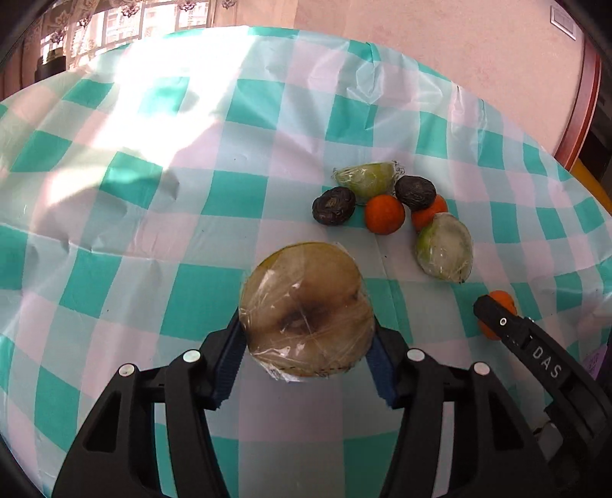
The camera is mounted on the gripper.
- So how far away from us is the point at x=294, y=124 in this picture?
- 22.6 cm
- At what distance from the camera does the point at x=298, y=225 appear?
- 20.2 cm
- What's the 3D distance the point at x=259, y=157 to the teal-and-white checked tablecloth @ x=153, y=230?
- 12.6 cm
